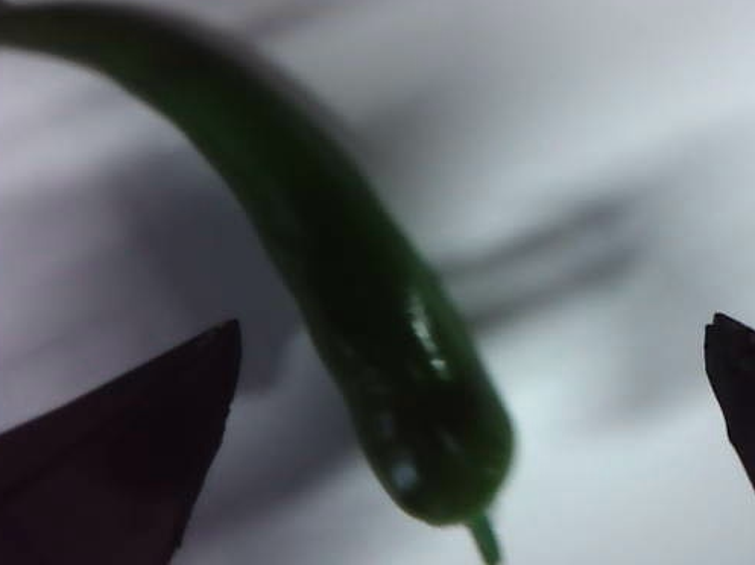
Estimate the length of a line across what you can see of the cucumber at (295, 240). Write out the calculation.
True size ≈ 14.8 cm
Edge pixels: (82, 3), (506, 474)
Apparent size = √((506 - 82)² + (474 - 3)²) = 634 px
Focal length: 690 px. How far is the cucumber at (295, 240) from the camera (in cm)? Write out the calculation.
Distance from the camera = focal length · true size / apparent size = 690 · 14.8 / 634 = 16.1 cm
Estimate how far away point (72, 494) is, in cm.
6.3
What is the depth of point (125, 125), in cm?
16.7
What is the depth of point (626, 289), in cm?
18.4
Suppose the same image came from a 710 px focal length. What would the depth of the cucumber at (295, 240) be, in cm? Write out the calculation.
Distance from the camera = focal length · true size / apparent size = 710 · 14.8 / 634 = 16.6 cm
